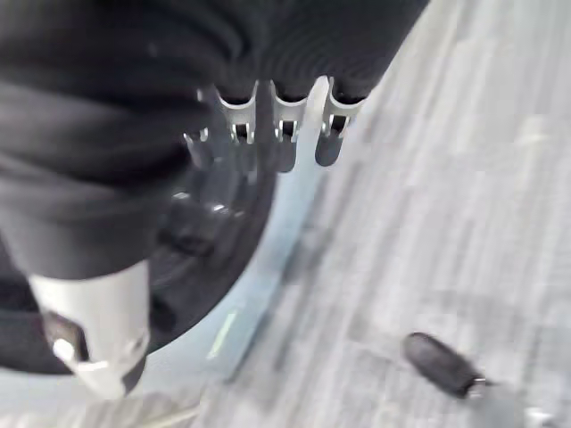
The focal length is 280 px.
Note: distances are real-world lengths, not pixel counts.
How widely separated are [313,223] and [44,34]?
733mm

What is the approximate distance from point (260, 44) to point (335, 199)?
71.3 cm

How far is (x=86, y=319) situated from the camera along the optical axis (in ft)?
0.266

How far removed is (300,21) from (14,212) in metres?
0.076

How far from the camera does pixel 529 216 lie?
574 mm

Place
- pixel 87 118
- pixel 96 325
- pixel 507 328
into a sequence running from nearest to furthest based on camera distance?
pixel 87 118 < pixel 96 325 < pixel 507 328

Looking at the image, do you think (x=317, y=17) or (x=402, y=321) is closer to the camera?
(x=317, y=17)

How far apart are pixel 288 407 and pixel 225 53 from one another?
74.0 cm

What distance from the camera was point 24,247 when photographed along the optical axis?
6.6cm

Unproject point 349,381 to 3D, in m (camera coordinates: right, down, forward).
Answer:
(0.152, 0.330, 0.610)

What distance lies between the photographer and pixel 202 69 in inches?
2.37

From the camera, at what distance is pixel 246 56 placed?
66mm

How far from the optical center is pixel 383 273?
0.651m

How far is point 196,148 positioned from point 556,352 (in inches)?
26.75

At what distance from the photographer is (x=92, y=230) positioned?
0.066 meters

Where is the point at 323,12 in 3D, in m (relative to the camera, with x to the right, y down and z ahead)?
(0.010, -0.049, 0.063)

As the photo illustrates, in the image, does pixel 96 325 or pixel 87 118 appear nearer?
pixel 87 118

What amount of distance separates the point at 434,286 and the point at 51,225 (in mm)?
670

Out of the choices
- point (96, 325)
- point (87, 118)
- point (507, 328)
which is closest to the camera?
point (87, 118)

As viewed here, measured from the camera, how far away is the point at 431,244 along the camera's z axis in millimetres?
628

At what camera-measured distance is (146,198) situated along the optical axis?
0.069 metres

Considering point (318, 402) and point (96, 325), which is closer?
point (96, 325)

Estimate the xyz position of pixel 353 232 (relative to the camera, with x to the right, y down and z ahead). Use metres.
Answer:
(0.190, 0.006, 0.711)
